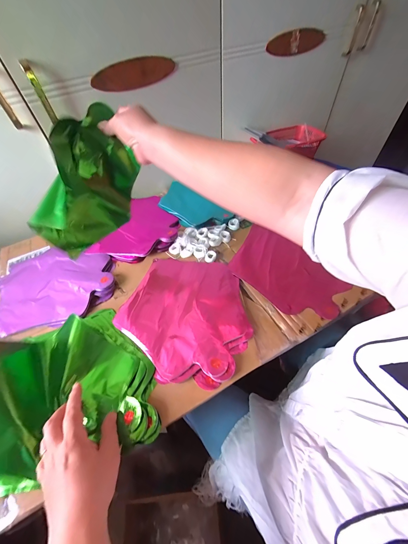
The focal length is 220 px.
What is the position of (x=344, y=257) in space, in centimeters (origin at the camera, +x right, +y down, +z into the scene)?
(14.6, -1.5, 22.8)

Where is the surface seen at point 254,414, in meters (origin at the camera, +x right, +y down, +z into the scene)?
(0.111, 0.312, 0.482)

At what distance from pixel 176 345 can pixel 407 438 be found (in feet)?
0.943

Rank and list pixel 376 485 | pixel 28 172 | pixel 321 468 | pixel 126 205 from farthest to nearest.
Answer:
pixel 28 172 → pixel 126 205 → pixel 321 468 → pixel 376 485

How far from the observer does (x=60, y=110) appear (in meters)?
0.465

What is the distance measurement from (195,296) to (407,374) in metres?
0.308

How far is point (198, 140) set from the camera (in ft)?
0.953

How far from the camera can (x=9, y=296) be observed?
1.575 feet

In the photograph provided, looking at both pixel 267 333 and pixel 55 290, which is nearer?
pixel 267 333

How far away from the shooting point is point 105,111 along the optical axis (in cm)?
35.0

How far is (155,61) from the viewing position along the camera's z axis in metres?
0.488

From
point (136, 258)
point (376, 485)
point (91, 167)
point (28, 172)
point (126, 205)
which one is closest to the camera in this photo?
point (376, 485)

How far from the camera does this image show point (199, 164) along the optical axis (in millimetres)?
290

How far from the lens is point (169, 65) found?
511 millimetres

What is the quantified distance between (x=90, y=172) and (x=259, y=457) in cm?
56.2

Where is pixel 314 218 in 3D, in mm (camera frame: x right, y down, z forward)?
(117, -56, 231)

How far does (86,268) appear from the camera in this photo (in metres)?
0.491

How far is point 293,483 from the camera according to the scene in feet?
0.929

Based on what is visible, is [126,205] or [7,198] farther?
[7,198]

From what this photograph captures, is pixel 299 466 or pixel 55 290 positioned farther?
pixel 55 290

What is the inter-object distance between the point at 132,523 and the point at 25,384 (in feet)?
1.998

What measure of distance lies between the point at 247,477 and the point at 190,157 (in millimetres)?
542

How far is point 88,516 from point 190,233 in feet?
1.577
